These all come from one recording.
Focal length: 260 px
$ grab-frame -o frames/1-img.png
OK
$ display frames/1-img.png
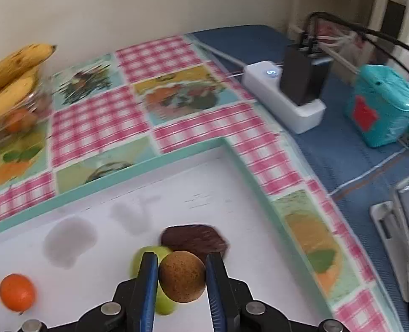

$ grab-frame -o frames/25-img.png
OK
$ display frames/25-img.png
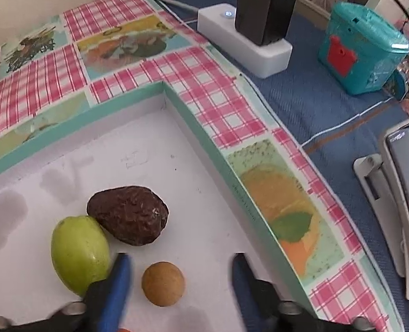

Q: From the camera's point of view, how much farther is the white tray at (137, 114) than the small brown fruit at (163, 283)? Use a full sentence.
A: Compared with the small brown fruit at (163, 283), the white tray at (137, 114) is farther from the lens by 3.0 inches.
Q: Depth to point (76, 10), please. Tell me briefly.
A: The range from the camera to point (76, 10) is 12.9 inches.
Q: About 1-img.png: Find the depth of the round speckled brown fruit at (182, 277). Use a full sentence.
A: The photo places the round speckled brown fruit at (182, 277) at a depth of 4.6 inches.
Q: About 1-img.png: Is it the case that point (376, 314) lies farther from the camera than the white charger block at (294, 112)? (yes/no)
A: No
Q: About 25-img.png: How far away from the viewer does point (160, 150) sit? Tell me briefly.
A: The camera sees point (160, 150) at a depth of 7.7 inches.
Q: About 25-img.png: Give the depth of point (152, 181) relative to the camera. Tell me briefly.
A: Looking through the camera, point (152, 181) is about 7.2 inches away.
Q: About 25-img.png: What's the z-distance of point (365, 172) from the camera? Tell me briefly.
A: The depth of point (365, 172) is 7.8 inches.
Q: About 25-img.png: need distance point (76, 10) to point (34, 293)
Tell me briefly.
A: The Euclidean distance from point (76, 10) to point (34, 293) measures 16.0 inches.
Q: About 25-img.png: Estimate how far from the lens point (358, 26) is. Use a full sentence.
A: The estimated depth of point (358, 26) from the camera is 7.6 inches.
